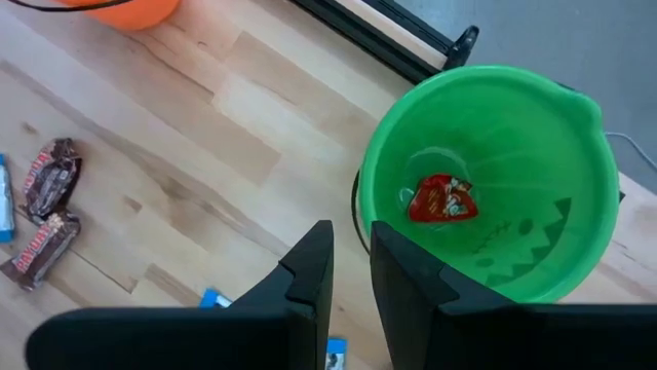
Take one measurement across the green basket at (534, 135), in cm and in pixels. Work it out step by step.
Real span ~ 16.6 cm
Edges: (374, 132), (616, 220)
Apparent span = sqrt((616 - 374)**2 + (220 - 132)**2) = 258 px
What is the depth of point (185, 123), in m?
0.36
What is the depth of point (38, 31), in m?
0.37
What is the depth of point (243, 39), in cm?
35.9
